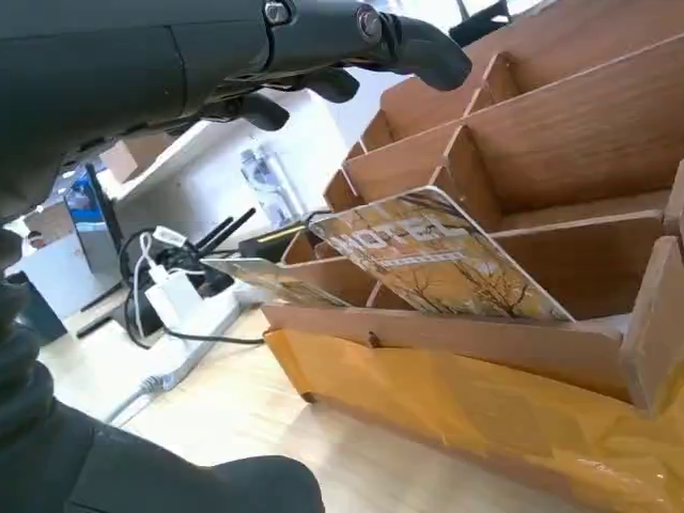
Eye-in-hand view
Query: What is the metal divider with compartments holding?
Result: It's wooden, not metal; it holds printed cards.
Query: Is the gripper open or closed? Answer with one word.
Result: Open
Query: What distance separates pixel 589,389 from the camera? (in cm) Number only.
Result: 10.5
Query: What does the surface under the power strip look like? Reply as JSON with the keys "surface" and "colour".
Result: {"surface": "tabletop", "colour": "light wood"}
